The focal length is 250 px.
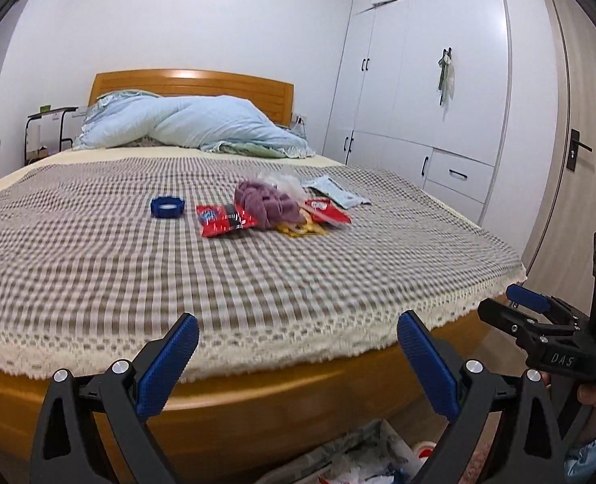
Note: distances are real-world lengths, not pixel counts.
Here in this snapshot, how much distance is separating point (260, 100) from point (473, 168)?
5.513 feet

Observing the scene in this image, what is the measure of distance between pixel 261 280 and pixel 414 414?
0.636 meters

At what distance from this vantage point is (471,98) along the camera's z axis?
3.041 ft

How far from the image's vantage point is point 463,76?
927 millimetres

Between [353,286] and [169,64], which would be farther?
[169,64]

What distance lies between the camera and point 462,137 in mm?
1043

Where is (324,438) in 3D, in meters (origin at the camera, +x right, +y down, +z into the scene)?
(0.039, 0.280, 0.272)

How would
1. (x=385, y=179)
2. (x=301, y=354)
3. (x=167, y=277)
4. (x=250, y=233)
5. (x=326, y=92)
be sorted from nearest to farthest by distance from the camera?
(x=301, y=354), (x=167, y=277), (x=250, y=233), (x=385, y=179), (x=326, y=92)

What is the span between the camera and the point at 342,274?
10.30 inches

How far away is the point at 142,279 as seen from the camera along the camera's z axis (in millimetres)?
179

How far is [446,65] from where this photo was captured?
963 mm

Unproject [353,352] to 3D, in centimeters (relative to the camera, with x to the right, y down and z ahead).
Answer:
(4.5, 9.0, 18.4)

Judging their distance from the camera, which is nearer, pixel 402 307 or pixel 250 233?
pixel 402 307

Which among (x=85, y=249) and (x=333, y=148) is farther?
(x=333, y=148)

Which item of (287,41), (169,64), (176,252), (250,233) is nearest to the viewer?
(176,252)

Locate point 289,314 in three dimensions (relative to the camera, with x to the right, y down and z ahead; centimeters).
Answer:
(-0.7, 5.5, 18.5)

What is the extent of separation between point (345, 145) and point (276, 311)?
6.873 feet

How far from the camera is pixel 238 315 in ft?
0.561

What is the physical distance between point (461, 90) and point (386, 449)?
1577mm

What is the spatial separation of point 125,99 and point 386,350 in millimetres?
1904

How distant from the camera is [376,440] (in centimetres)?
32.0

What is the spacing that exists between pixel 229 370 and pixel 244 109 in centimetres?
136.5

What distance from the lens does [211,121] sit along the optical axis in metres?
1.083
